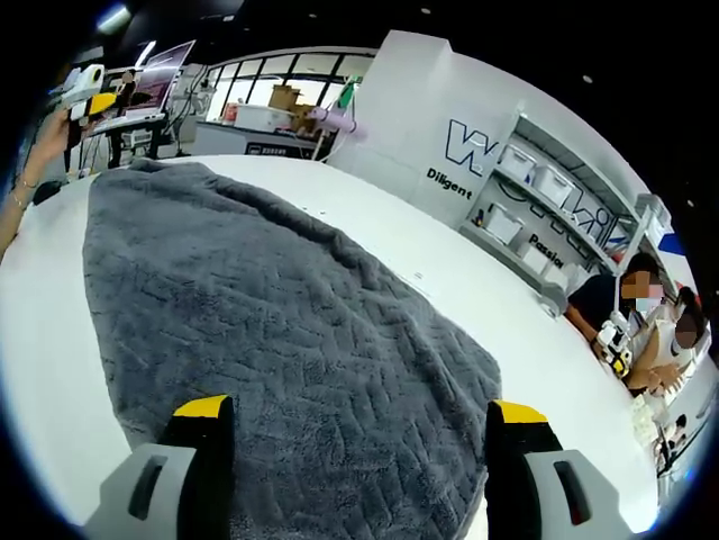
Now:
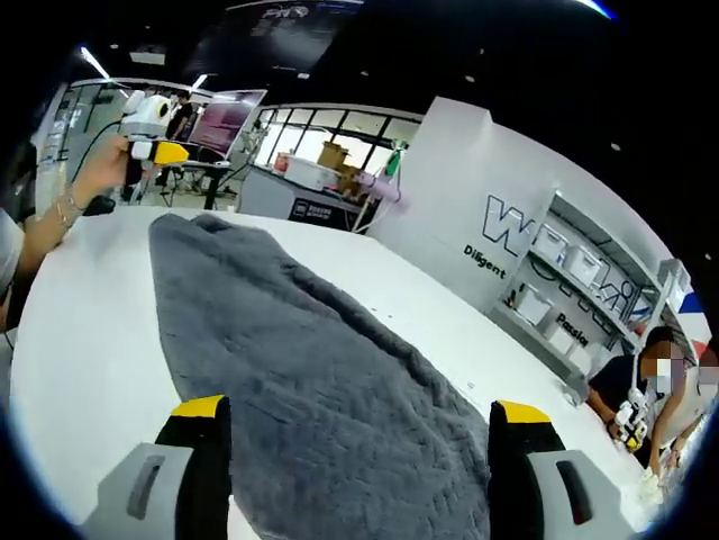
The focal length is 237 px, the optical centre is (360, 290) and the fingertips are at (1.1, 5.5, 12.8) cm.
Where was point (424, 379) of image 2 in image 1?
[349, 261]
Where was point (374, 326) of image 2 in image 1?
[292, 214]
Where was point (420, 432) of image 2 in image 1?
[335, 311]
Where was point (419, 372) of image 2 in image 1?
[343, 254]
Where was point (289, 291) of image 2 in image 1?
[206, 197]
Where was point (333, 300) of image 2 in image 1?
[251, 199]
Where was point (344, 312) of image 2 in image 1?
[262, 206]
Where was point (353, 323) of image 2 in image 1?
[271, 215]
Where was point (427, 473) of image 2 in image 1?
[342, 361]
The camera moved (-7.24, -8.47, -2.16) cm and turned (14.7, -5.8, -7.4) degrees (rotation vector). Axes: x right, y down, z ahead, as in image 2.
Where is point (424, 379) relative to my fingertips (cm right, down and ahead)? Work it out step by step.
In image 1: (349, 261)
Lens distortion: too large to triangulate
Depth by eye: about 30.1 cm
Right of the camera: about 8.7 cm
Down from the camera: about 12.3 cm
From the fingertips = (right, down, depth) - fingertips = (8.7, 12.3, 30.1) - (1.1, 5.5, 12.8) = (7.6, 6.8, 17.3) cm
Between the fingers? no
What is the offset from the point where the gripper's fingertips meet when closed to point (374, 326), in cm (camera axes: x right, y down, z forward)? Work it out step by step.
In image 1: (292, 214)
Lens distortion: too large to triangulate
Depth by eye: about 34.5 cm
Right of the camera: about 2.1 cm
Down from the camera: about 5.4 cm
From the fingertips = (right, down, depth) - fingertips = (2.1, 5.4, 34.5) - (1.1, 5.5, 12.8) = (1.0, -0.1, 21.7) cm
Between the fingers? no
